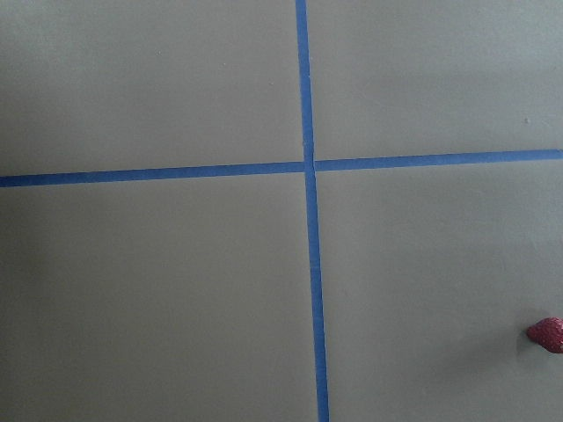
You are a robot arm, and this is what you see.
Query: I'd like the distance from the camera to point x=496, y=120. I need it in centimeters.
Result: 38.2 cm
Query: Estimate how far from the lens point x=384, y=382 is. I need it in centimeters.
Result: 37.2 cm
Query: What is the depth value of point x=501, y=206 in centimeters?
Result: 37.9 cm
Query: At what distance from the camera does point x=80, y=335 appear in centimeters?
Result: 36.9 cm
